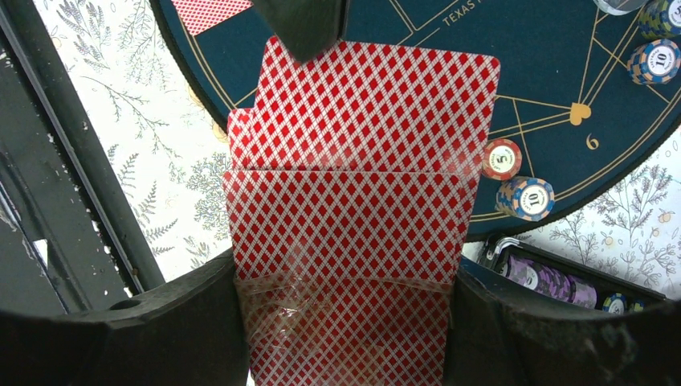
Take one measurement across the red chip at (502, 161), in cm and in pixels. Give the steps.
True span ≈ 4.0 cm
Opposite edges: (502, 139), (502, 180)
Span in the image = 180 − 139 = 41 px
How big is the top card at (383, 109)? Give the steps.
True span ≈ 6.2 cm
Opposite edges: (254, 103), (491, 115)
Span in the image = √((491 − 254)² + (115 − 103)²) = 237 px
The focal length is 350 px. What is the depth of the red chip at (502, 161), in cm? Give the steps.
Distance from the camera = focal length × true span ÷ span in the image = 350 × 4.0 ÷ 41 = 34.1 cm
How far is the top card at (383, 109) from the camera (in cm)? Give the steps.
Distance from the camera = focal length × true span ÷ span in the image = 350 × 6.2 ÷ 237 = 9.2 cm
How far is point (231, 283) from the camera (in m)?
0.100
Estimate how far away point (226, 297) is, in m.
0.095
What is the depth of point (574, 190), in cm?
35.9
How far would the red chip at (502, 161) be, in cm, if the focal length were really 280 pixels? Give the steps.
Distance from the camera = focal length × true span ÷ span in the image = 280 × 4.0 ÷ 41 = 27.3 cm
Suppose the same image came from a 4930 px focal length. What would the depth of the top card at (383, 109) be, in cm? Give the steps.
Distance from the camera = focal length × true span ÷ span in the image = 4930 × 6.2 ÷ 237 = 129.0 cm
